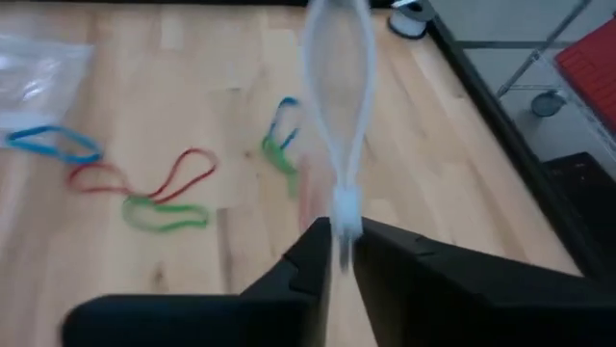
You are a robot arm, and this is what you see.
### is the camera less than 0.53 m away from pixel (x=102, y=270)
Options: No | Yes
Yes

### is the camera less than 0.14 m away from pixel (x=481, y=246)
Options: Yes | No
No

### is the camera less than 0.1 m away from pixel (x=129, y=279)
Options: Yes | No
No

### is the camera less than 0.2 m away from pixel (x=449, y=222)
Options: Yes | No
No

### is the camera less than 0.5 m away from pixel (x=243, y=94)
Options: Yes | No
Yes

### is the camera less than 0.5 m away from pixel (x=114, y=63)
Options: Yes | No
Yes

